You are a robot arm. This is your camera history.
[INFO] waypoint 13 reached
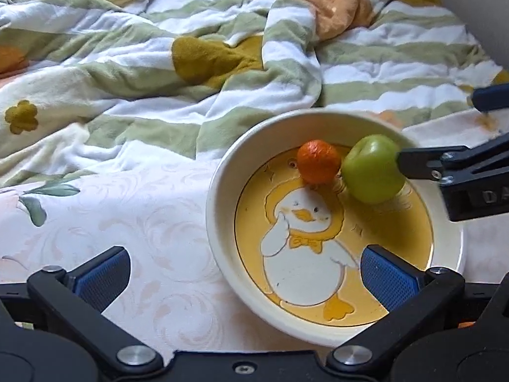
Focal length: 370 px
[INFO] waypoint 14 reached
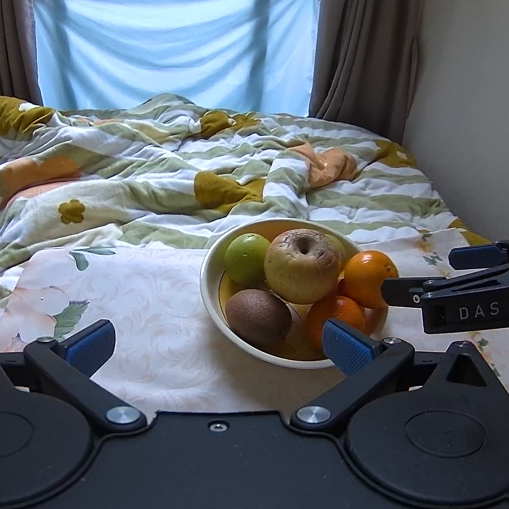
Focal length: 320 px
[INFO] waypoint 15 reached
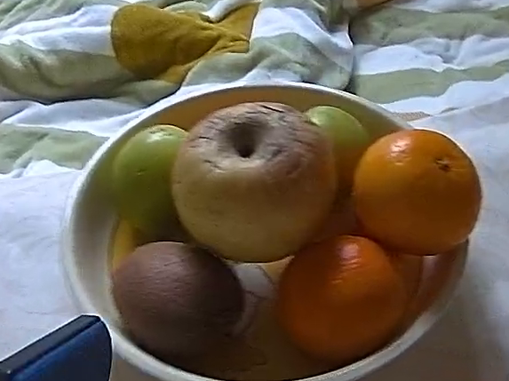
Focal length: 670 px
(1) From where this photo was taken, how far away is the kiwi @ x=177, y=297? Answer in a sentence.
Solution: The kiwi @ x=177, y=297 has a depth from the camera of 26.4 centimeters.
